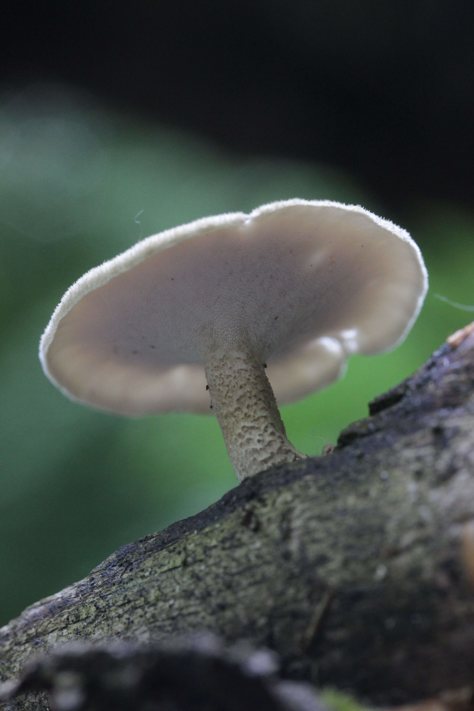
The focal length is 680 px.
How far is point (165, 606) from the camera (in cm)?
6.0
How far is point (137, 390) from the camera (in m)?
0.10
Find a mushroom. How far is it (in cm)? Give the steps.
Location: (236, 318)
Endpoints: (45, 370), (423, 267)
Size in the image = √((423 − 45)² + (370 − 267)²) = 392 px
True size ≈ 4.9 cm
Distance = focal length × true size ÷ size in the image = 680 × 4.9 ÷ 392 = 8.5 cm
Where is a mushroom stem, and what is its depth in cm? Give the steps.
Location: (247, 412)
Endpoints: (222, 349), (267, 468)
Size in the image = √((267 − 222)² + (468 − 349)²) = 127 px
True size ≈ 1.6 cm
Distance = focal length × true size ÷ size in the image = 680 × 1.6 ÷ 127 = 8.6 cm
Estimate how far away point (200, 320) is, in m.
0.09
